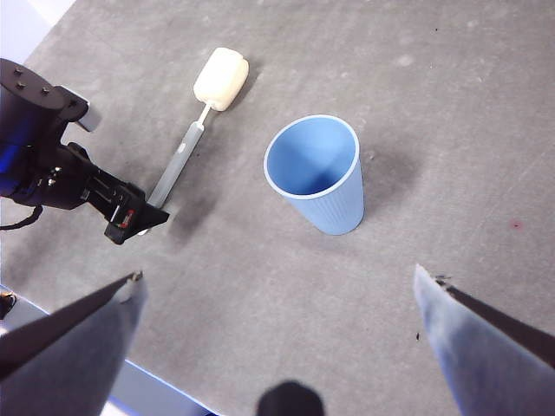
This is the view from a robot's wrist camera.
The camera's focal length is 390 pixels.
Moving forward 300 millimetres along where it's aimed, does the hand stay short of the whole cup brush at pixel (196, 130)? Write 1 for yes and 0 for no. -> 1
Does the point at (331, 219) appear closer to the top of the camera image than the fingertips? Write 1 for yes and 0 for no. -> 1
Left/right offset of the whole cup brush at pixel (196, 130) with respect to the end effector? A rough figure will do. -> 117 millimetres left
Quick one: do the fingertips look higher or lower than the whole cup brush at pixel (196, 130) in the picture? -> lower
